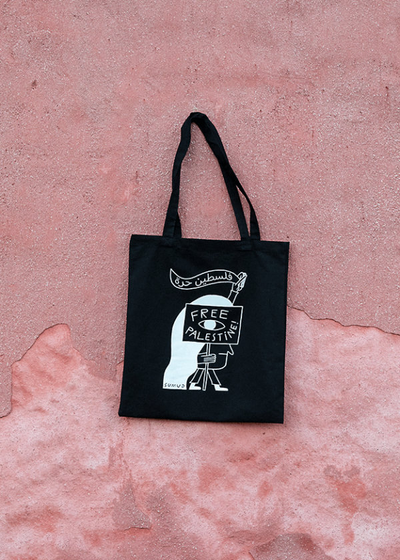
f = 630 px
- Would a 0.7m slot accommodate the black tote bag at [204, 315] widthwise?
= yes
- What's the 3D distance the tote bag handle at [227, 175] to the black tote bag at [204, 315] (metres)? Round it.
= 0.3
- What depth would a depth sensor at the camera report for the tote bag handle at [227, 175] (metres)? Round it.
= 1.5
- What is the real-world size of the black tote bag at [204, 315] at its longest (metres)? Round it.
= 0.7
